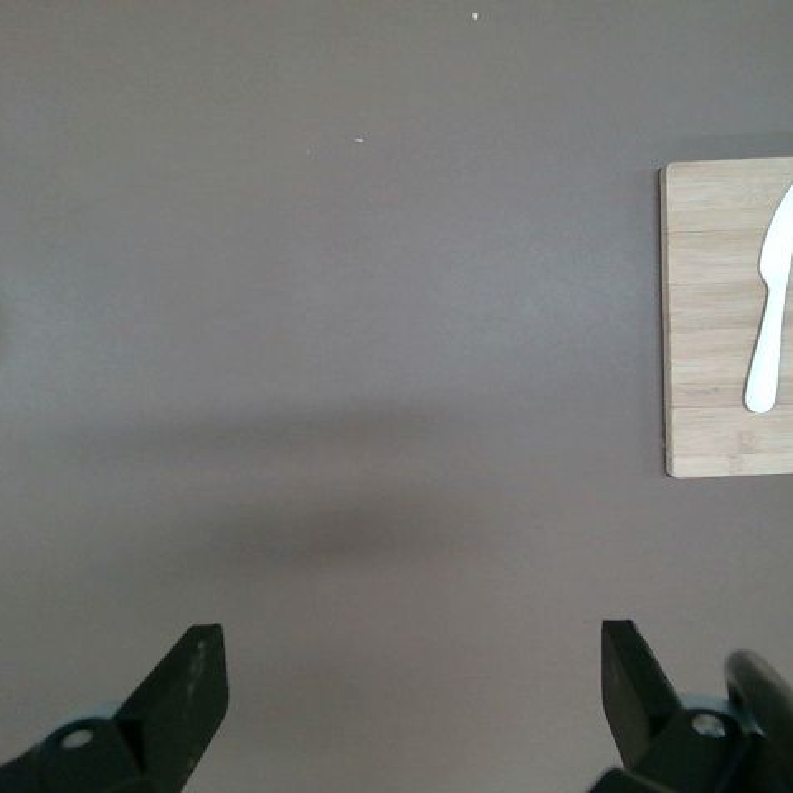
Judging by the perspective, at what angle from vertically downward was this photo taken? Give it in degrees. 7°
